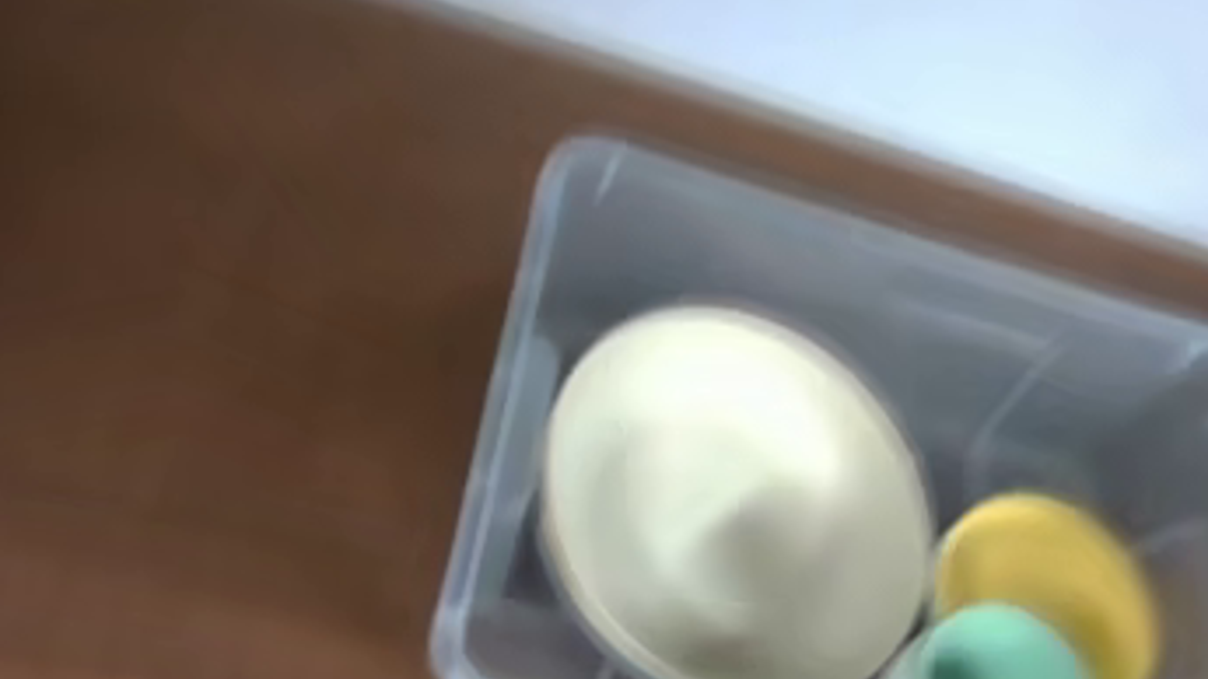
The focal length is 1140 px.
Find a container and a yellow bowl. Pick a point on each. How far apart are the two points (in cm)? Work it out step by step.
Container: at (1073, 393), depth ~ 64.2 cm
Yellow bowl: at (1034, 554), depth ~ 59.6 cm
Offset in the image plane ~ 9.5 cm
Depth offset = 64.2 - 59.6 = 4.6 cm
Total distance = sqrt(offset in the image plane**2 + depth offset**2) = sqrt(9.5**2 + 4.6**2) = 10.6 cm
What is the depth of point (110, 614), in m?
0.51
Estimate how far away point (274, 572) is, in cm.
53.9
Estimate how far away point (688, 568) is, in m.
0.57
